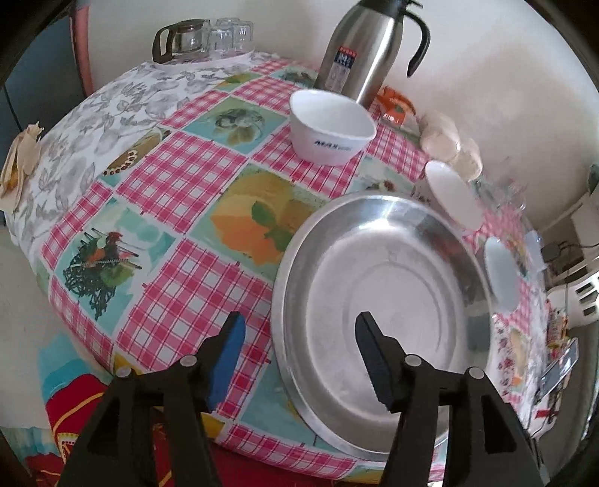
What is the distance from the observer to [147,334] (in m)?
0.156

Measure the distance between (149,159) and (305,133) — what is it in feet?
0.644

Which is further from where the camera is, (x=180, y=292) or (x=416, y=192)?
(x=416, y=192)

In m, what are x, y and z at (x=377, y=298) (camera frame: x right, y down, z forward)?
(0.071, 0.036, 0.194)

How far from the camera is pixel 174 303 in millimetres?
176

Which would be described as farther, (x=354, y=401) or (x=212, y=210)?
(x=212, y=210)

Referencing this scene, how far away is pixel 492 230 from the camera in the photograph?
0.336 metres

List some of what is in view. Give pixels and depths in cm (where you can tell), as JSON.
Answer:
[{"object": "checked cloth", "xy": [180, 180], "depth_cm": 22.5}, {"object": "large steel plate", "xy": [386, 307], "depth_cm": 19.3}, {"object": "steel thermos jug", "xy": [361, 49]}, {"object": "white MAX bowl", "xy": [331, 127]}]

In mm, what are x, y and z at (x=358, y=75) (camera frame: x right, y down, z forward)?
(107, -325, 305)

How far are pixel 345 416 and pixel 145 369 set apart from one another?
0.166 meters

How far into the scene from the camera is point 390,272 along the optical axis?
0.675 feet

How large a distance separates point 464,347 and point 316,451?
178 mm

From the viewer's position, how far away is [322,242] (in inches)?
7.29

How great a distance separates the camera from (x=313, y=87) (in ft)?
1.237

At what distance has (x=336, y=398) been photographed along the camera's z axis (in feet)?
0.500

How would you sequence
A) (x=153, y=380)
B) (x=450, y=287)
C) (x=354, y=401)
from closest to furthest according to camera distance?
(x=153, y=380) < (x=354, y=401) < (x=450, y=287)

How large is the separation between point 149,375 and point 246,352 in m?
0.119

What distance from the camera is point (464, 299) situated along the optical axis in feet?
0.652
